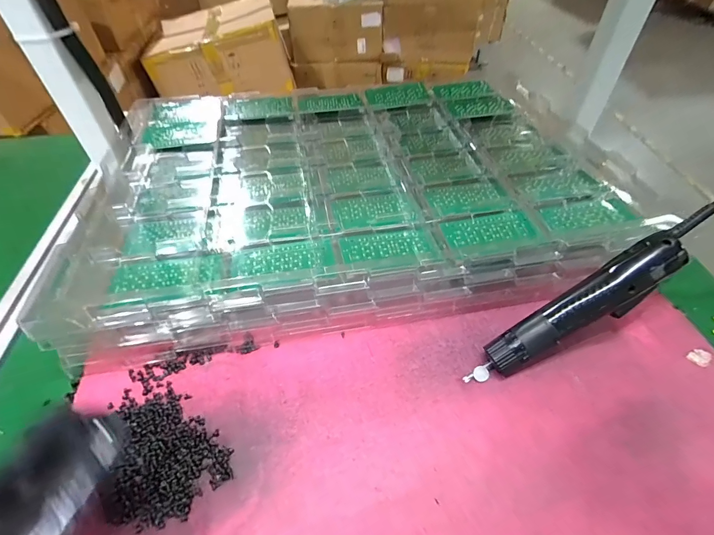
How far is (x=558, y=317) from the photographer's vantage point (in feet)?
1.135

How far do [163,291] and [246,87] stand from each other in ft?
4.671

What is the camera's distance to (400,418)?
338 mm

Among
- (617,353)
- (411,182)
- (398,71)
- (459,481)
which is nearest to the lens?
(459,481)

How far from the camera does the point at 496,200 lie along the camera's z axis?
456 mm

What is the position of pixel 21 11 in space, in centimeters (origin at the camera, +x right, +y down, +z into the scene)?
(-37.2, -28.4, 41.4)

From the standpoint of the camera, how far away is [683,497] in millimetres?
296

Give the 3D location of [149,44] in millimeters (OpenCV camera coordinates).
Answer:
(-837, -902, 1506)

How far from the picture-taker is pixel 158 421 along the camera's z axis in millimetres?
332

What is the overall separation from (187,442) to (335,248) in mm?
226

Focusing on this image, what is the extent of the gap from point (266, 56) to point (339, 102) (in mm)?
1043

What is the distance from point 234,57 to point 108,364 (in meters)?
1.412

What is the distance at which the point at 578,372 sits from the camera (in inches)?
14.13

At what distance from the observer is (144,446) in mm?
314

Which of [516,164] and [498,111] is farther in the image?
[498,111]

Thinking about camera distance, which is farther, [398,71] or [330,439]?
[398,71]

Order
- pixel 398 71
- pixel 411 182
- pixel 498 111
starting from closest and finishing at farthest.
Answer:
pixel 411 182, pixel 498 111, pixel 398 71

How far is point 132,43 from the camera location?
1412 mm

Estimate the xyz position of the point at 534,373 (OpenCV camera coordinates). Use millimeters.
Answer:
(174, 104, 365)

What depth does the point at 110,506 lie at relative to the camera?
11.46 inches

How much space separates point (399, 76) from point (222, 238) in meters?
2.184

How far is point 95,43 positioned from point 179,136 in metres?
0.970

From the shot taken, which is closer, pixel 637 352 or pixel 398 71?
pixel 637 352
